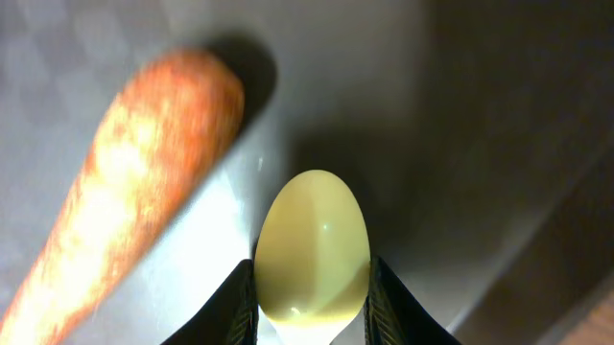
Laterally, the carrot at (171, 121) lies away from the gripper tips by three centimetres to the left.
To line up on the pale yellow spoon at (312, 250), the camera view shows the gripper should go up.
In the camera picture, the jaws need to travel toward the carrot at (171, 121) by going up.
